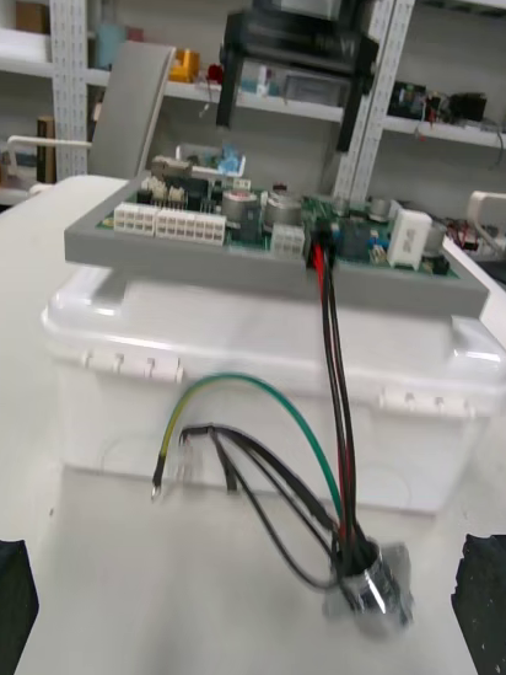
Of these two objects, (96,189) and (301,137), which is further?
(301,137)

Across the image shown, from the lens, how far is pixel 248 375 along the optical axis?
247 millimetres

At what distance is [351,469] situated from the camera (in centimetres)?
19.7

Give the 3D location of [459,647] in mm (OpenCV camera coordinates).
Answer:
(97, 146, 224)

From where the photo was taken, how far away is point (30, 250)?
1.932 feet

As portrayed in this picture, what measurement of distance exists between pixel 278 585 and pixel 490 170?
3271mm

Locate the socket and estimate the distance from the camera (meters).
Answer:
[367, 587], 0.194 meters

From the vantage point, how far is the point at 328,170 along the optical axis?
2.884 m

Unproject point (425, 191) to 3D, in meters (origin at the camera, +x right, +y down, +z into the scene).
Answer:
(1.085, -0.920, 3.008)

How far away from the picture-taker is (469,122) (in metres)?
2.691

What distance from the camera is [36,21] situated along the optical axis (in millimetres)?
2464

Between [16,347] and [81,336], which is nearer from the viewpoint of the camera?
[81,336]

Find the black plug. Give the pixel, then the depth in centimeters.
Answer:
[323,239], 22.5 centimeters

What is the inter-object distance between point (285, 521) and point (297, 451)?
1.58 inches

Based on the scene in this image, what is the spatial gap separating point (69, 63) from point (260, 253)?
262.1cm

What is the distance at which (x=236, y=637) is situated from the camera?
0.705 ft

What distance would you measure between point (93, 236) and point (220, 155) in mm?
2706

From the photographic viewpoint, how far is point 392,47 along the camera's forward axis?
235.6 cm

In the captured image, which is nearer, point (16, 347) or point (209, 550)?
point (209, 550)
